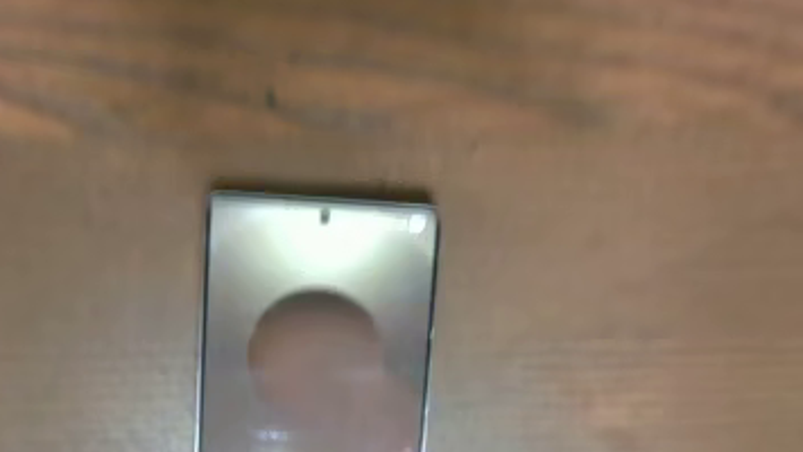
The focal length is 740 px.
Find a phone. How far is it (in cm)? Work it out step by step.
Location: (320, 263)
Opposite edges: (200, 425), (421, 438)
Size in the image = √((421 - 200)² + (438 - 425)²) = 221 px
Actual size ≈ 7.7 cm
Depth = focal length · actual size / size in the image = 740 · 7.7 / 221 = 25.8 cm
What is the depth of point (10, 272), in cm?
23.8
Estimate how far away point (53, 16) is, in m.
0.230
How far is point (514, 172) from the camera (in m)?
0.252
